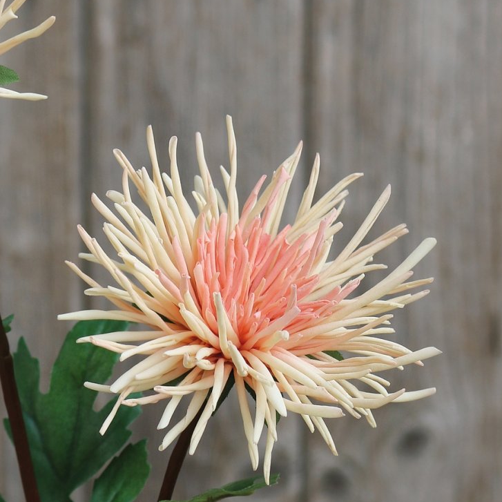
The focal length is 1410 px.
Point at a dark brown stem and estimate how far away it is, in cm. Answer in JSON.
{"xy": [14, 423], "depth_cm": 47.7}
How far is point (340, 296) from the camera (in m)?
0.438
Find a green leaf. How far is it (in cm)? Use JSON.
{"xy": [80, 455], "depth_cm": 52.5}
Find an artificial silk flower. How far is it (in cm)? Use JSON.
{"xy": [246, 301], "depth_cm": 42.8}
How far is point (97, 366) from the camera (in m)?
0.517
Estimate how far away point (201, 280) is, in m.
0.429
